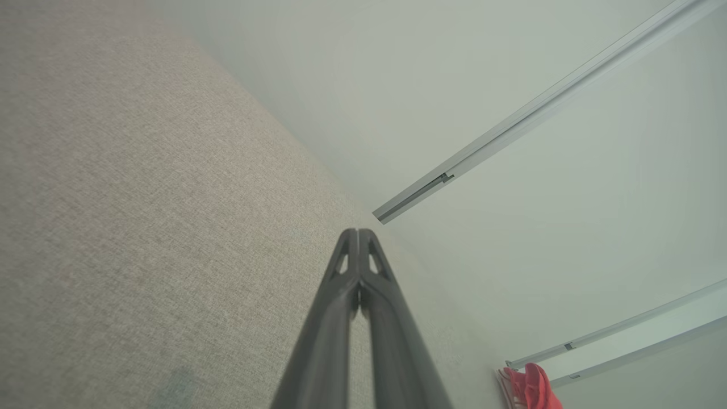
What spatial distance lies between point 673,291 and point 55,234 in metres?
1.633

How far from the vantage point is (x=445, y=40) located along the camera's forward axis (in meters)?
0.614

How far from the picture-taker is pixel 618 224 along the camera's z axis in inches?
34.02

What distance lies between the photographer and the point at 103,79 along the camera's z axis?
21.0 cm

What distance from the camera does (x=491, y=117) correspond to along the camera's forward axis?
0.708 metres

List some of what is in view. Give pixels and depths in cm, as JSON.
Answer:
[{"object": "garment", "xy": [528, 389], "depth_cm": 47.5}]

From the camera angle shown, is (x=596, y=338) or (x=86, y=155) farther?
(x=596, y=338)

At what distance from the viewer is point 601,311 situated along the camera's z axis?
3.529 ft

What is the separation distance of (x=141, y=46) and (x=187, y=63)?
2.03 inches

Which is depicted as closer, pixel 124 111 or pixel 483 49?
pixel 124 111

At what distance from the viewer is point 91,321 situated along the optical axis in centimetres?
13.1

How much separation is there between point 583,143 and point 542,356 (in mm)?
958

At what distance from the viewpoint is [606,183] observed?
794 millimetres

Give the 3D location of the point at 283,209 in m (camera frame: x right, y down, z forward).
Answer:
(-0.085, -0.008, 0.292)

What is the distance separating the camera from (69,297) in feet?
0.420

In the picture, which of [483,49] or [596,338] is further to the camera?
[596,338]

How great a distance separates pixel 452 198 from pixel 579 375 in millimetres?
950

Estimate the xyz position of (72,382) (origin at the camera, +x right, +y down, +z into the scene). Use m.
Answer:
(-0.130, 0.073, 0.114)
